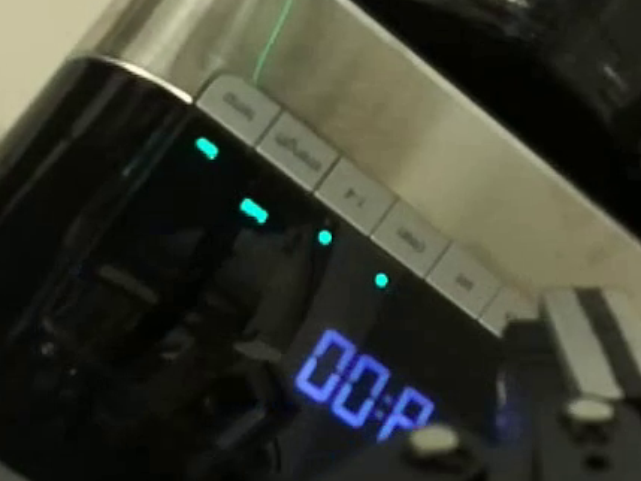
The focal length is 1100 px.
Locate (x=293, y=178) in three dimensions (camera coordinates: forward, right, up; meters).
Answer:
(0.243, -0.006, 0.014)

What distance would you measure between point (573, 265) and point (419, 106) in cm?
5.5

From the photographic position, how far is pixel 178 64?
0.788 ft

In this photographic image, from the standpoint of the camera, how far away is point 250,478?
0.239m

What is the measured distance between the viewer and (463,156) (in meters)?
0.257

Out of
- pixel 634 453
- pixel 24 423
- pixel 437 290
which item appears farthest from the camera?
pixel 437 290

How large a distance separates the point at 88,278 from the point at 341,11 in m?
0.083

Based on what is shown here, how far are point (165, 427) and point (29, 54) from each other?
451 mm

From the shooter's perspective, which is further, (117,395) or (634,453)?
(117,395)

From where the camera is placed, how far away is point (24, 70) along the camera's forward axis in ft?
2.091

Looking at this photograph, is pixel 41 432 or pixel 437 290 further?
pixel 437 290

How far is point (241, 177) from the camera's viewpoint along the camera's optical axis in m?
0.239

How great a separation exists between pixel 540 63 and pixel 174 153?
0.117m

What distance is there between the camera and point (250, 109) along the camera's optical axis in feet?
0.787

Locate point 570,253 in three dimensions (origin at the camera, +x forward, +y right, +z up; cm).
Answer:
(26.5, 6.1, -0.3)

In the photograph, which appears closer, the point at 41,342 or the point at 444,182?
the point at 41,342

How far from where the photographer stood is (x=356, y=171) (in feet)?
0.812

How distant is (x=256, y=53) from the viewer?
0.800 ft

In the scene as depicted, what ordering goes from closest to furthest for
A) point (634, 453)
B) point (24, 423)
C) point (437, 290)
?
point (634, 453) → point (24, 423) → point (437, 290)

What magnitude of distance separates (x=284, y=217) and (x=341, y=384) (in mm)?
40

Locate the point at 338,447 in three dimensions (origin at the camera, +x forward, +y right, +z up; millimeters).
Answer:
(246, 4, -47)

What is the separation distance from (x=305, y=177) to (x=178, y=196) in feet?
0.093

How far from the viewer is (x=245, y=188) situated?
23.9cm
